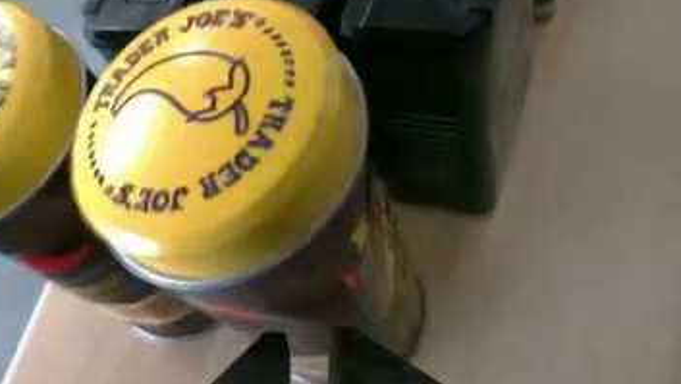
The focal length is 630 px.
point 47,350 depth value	211 millimeters
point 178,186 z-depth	93 millimeters
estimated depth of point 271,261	95 millimeters
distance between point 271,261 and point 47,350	158 millimeters
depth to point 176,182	93 millimeters
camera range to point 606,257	183 millimeters
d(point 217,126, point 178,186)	11 millimeters
